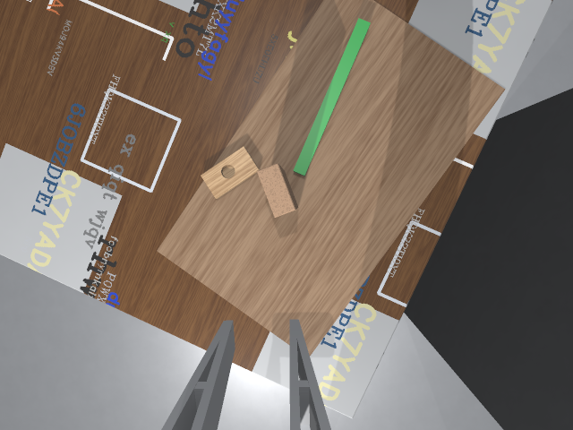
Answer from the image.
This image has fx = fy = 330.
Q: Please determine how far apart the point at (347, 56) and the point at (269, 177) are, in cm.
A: 18
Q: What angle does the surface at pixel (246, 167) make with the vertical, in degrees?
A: 90
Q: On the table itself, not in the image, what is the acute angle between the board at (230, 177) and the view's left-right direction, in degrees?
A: 33
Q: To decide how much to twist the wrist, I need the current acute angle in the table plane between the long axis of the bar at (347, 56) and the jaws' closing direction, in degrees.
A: 65
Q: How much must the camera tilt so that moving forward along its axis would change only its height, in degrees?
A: 5
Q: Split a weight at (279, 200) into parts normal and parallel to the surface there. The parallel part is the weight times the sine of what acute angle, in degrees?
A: 0
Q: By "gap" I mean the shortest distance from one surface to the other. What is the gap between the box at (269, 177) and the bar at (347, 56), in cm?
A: 1
